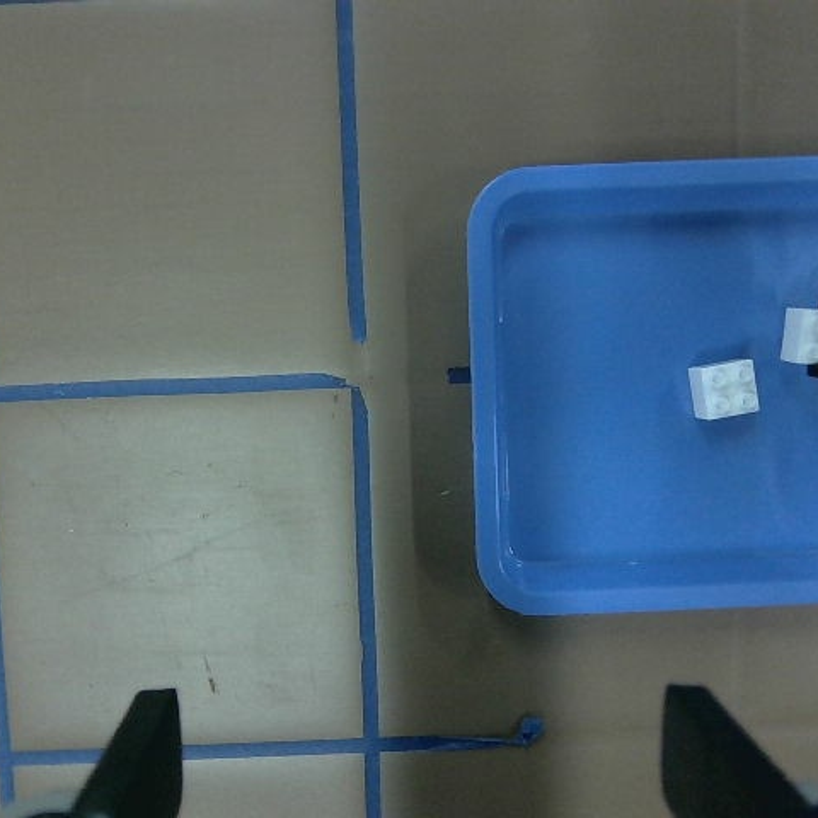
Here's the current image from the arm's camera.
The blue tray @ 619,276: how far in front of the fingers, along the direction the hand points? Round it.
35 centimetres ahead.
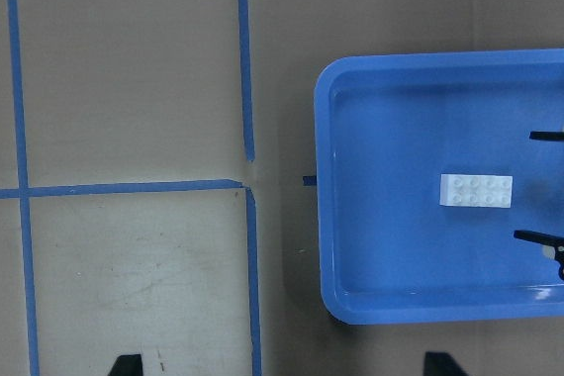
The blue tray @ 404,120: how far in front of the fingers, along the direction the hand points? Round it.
33 centimetres ahead.
